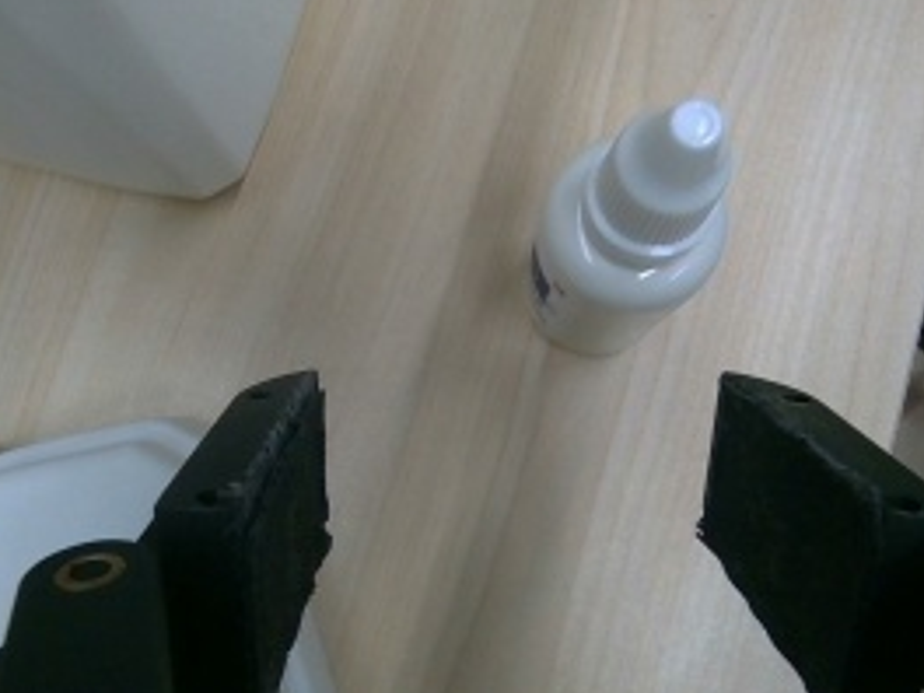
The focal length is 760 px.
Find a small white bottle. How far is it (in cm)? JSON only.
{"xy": [628, 243], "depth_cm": 11.3}
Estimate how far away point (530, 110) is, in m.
0.181
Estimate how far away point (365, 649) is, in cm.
16.8
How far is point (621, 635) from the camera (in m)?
0.166
